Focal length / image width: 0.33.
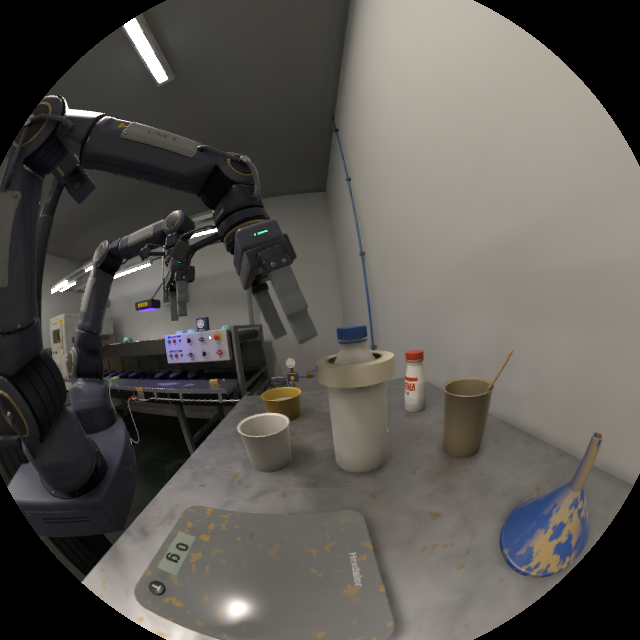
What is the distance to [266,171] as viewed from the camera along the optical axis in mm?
1878

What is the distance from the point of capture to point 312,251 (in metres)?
2.443

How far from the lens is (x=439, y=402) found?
44.7 centimetres

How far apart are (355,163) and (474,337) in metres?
1.172

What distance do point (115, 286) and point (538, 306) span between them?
427.3 cm

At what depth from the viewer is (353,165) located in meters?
1.076

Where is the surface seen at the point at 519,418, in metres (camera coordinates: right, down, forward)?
(0.364, 0.180, 0.238)

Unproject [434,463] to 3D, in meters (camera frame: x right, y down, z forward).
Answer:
(0.174, 0.218, 0.241)

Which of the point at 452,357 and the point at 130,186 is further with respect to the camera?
the point at 130,186

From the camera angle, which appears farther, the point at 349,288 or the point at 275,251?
the point at 349,288

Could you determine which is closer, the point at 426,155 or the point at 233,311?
the point at 426,155

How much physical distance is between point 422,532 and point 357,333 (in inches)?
10.35

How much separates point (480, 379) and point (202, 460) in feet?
1.663

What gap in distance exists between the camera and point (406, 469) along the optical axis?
0.246 metres

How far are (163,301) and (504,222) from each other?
3.114 metres

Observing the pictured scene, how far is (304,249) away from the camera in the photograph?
244.0 cm

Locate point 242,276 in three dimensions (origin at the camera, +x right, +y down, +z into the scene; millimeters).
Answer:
(-99, -56, 258)

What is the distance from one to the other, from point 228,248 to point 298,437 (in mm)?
372

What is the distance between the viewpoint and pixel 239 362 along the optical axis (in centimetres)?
137.8

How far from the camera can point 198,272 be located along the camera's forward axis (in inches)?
94.03

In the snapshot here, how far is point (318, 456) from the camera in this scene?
0.320 m

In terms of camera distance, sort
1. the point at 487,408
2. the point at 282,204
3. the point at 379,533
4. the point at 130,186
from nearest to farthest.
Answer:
1. the point at 379,533
2. the point at 487,408
3. the point at 130,186
4. the point at 282,204

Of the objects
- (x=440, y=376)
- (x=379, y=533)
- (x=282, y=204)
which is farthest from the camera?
(x=282, y=204)
